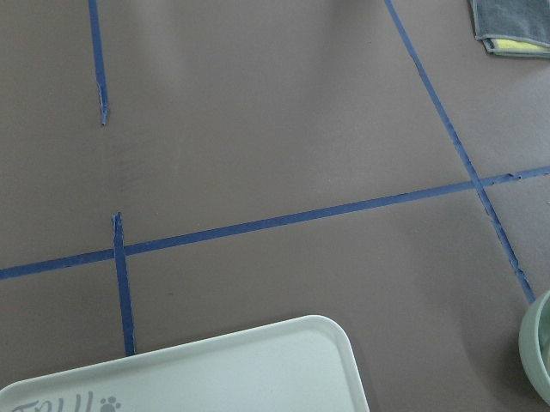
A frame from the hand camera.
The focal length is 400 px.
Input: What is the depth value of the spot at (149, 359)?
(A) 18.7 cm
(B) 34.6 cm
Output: (B)
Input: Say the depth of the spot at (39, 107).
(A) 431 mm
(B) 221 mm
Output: (A)
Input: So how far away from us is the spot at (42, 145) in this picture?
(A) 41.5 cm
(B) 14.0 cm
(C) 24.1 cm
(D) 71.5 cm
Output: (A)
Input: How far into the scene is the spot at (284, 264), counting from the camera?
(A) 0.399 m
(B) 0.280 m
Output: (A)
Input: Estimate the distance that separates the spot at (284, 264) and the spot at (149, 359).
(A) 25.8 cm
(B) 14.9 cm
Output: (B)
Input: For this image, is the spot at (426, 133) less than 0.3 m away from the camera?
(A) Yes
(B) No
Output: (B)
